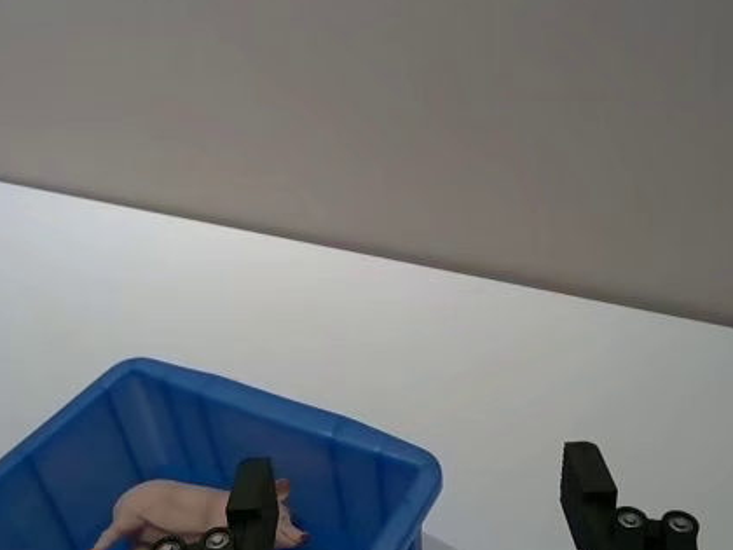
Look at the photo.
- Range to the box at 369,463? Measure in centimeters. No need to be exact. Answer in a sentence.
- I'd say 29 cm.
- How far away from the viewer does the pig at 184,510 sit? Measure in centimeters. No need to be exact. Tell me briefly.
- Approximately 32 cm.
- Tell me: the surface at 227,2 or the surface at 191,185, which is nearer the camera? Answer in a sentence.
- The nearer one is the surface at 227,2.
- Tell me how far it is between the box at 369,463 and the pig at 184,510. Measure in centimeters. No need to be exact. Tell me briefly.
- Roughly 10 cm in a straight line.
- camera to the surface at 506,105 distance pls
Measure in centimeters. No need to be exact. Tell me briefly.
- Depth: 45 cm.
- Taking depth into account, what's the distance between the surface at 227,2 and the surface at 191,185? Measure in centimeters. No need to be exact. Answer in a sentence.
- That's roughly 17 cm.
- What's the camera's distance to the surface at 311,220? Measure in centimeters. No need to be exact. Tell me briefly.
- 57 cm, roughly.
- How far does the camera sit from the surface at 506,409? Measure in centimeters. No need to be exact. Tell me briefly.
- Around 40 cm.
